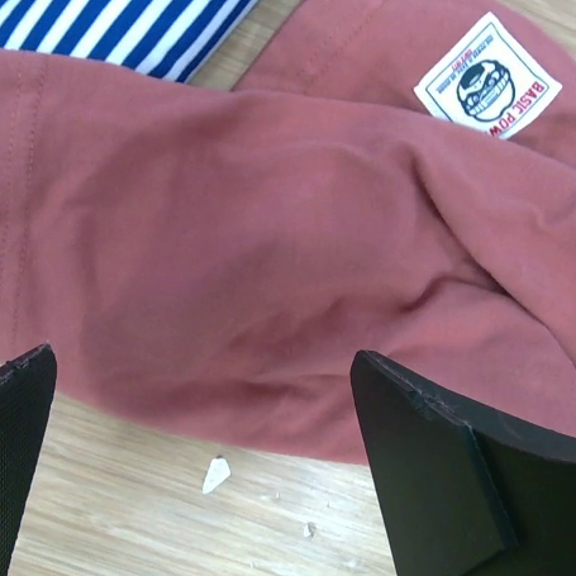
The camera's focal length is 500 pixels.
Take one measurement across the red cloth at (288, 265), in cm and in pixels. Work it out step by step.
Physical span ≈ 17.7 cm
Edge pixels: (288, 22), (288, 452)
Span in pixels = 452 - 22 = 430 px
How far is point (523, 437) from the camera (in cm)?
8.0
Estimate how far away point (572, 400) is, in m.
0.200
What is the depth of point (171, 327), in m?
0.185
